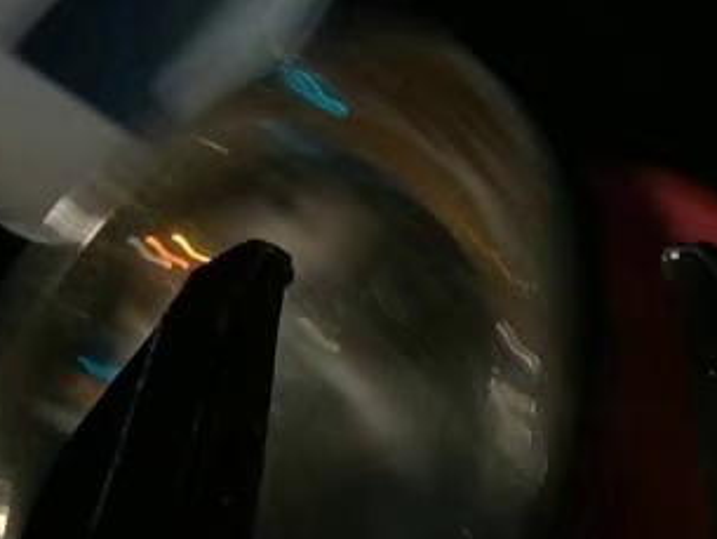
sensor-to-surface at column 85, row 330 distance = 0.23 m
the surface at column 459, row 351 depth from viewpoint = 0.17 m
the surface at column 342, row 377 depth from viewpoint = 0.19 m
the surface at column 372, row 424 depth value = 0.18 m
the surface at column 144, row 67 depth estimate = 0.38 m
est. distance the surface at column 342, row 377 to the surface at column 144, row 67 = 0.23 m
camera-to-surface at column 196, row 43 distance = 0.38 m
